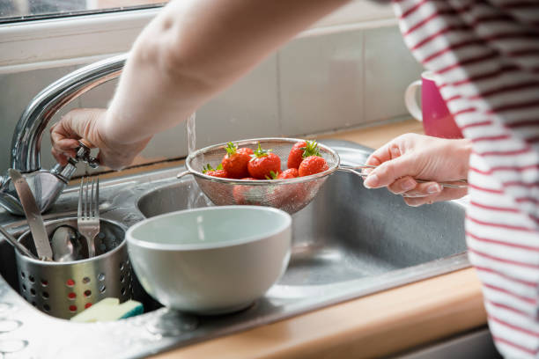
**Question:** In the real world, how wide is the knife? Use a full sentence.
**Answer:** The width of the knife is 1.7 cm.

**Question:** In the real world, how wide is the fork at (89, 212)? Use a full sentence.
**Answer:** The width of the fork at (89, 212) is 2.5 cm.

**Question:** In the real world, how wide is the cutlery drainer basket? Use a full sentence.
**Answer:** The width of the cutlery drainer basket is 11.7 cm.

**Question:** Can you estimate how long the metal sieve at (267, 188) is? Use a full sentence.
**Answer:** End to end, the metal sieve at (267, 188) spans about 34.1 cm.

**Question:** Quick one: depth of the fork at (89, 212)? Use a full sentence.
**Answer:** The camera sees the fork at (89, 212) at a depth of 111.4 cm.

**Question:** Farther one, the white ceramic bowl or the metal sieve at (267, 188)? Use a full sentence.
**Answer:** Of the white ceramic bowl and the metal sieve at (267, 188), the more remote from the camera is the metal sieve.

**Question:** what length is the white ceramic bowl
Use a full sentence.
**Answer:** The maximum extent of the white ceramic bowl is roughly 14.3 cm.

